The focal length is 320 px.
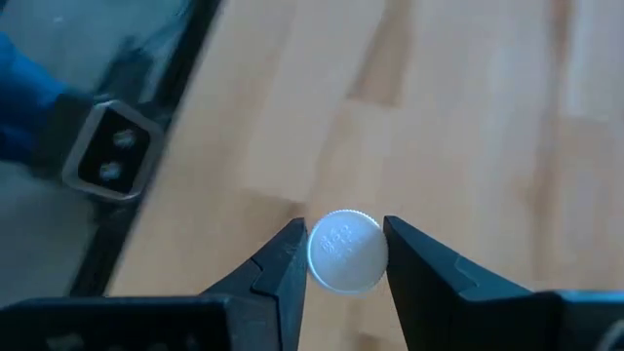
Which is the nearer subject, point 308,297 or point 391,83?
point 308,297

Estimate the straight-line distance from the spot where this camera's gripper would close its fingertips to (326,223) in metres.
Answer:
0.010

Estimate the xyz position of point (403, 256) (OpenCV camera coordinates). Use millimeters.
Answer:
(23, 22, 86)

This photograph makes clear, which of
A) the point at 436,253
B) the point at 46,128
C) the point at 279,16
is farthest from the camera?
the point at 279,16

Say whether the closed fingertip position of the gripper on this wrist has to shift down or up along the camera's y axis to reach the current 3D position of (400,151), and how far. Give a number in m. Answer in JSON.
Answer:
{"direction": "up", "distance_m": 0.032}

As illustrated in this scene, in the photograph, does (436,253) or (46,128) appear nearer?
(436,253)

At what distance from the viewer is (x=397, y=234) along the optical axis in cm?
9.0

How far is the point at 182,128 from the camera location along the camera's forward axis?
196 mm

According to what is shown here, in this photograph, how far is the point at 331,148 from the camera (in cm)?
18.6

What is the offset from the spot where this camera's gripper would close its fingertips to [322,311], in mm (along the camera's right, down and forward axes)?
(-8, 52, 55)

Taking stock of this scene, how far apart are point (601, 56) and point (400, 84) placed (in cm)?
12.1

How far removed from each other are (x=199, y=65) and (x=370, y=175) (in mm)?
133

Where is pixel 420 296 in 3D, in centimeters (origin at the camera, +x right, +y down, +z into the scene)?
(2.5, 2.9, 7.6)

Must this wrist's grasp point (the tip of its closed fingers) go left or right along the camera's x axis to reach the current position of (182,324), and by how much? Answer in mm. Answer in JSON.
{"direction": "left", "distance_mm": 26}

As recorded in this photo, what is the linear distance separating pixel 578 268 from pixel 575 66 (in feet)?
0.389

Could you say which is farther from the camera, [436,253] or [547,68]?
[547,68]

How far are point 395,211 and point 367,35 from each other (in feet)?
0.376

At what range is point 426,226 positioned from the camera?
17.1 cm

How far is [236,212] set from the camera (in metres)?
0.181

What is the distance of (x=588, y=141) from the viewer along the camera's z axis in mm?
176

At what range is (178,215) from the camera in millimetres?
182

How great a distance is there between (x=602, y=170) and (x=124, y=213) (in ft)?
0.888

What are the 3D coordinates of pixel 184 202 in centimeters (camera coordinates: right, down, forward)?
(-7.8, 1.6, 18.4)

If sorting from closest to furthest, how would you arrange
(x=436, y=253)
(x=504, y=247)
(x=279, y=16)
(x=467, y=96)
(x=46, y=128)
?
(x=436, y=253), (x=46, y=128), (x=504, y=247), (x=467, y=96), (x=279, y=16)

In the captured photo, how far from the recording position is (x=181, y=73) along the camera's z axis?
20.5cm

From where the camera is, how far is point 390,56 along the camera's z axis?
19.9 centimetres

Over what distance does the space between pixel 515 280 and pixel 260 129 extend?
0.162 m
